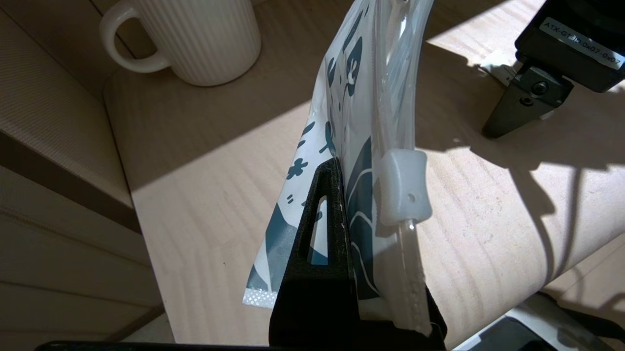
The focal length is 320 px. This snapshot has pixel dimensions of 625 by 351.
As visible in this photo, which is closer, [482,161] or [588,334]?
[482,161]

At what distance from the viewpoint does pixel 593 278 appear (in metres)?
0.878

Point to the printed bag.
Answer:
(351,98)

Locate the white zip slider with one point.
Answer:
(405,187)

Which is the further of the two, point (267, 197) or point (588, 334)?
point (588, 334)

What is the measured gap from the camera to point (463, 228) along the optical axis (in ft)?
0.707

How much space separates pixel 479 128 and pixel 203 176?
0.220 metres

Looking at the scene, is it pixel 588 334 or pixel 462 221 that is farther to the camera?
pixel 588 334

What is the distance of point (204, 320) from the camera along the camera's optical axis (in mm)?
211

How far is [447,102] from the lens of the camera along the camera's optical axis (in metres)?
0.259

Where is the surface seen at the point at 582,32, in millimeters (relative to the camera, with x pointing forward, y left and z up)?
(158, -135, 74)

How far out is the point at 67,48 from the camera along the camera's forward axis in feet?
0.894

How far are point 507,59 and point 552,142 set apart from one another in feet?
0.281

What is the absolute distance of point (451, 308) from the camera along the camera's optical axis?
0.655 ft

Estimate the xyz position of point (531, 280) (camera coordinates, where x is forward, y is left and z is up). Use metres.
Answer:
(0.206, -0.143, -0.065)

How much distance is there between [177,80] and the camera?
30.5 centimetres

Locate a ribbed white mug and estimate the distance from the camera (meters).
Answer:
(200, 39), 0.248 meters

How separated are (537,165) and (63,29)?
0.391m

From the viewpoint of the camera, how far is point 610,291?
86.3cm

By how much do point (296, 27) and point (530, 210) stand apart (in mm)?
264
